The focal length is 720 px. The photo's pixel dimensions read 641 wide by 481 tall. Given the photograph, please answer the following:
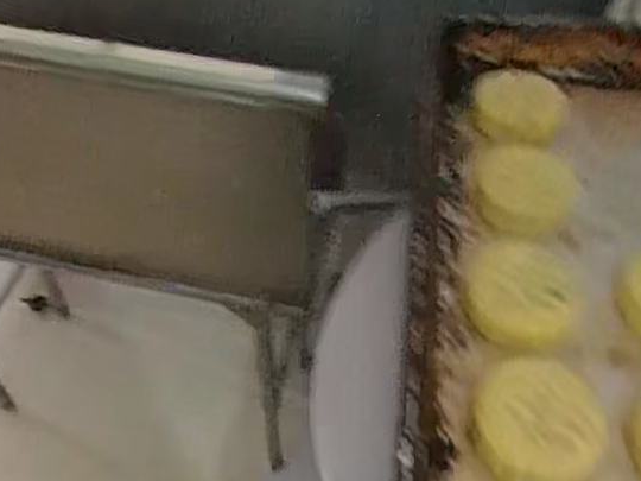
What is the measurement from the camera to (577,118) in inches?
22.03

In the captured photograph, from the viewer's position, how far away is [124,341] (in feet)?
5.28

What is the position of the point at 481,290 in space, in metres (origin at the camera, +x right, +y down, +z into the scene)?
(0.094, 0.029, 0.421)

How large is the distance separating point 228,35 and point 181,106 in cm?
9.7

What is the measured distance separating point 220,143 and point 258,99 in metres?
0.12

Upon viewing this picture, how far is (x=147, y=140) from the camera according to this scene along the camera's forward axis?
88.7 centimetres

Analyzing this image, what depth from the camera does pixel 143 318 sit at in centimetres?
158.6

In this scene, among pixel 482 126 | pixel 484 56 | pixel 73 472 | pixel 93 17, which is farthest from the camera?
pixel 73 472

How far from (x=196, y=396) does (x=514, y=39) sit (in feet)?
3.92

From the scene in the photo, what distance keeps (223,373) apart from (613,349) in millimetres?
1214

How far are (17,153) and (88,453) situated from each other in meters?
0.83

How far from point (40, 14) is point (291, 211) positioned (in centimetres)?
40.7

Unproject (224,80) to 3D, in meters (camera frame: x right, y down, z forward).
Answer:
(-0.099, -0.166, 0.749)

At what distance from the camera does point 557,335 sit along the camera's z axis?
1.378 ft

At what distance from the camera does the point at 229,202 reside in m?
0.98

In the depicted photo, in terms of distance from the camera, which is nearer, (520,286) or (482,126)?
(520,286)

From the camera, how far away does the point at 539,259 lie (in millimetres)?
425

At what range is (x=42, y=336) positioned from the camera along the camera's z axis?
1621mm

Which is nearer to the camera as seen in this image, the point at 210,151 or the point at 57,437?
the point at 210,151

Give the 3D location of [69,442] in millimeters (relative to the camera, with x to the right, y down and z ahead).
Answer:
(-539, 433, 1572)

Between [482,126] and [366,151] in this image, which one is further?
[366,151]

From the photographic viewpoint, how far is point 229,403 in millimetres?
1555

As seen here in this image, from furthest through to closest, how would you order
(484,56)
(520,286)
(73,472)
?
1. (73,472)
2. (484,56)
3. (520,286)
